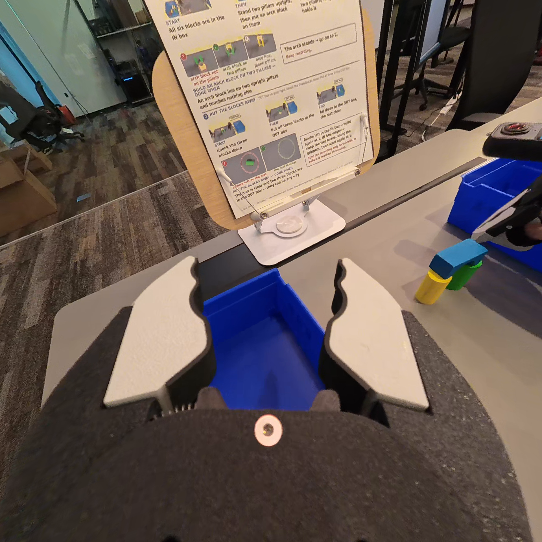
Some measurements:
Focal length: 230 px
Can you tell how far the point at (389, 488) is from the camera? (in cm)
4.2
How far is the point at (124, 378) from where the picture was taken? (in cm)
6.3
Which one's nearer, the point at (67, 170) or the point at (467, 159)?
point at (467, 159)
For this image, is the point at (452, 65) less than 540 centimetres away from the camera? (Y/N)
Y
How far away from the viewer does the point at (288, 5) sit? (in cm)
29.8
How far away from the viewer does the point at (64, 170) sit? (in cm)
326.7
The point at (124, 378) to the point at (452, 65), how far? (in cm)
503.3
